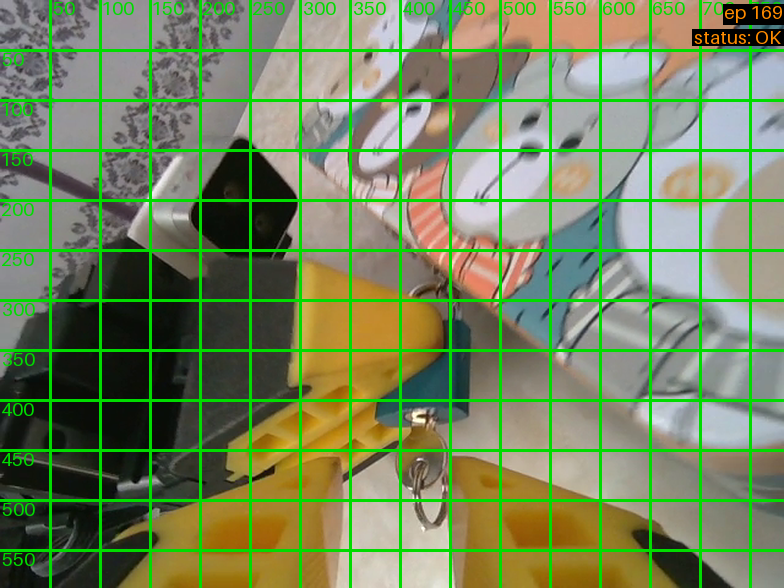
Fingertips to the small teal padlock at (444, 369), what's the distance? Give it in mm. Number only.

34

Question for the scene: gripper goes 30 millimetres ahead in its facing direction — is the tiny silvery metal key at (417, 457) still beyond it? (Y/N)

N

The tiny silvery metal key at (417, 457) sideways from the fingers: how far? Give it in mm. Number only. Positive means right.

5

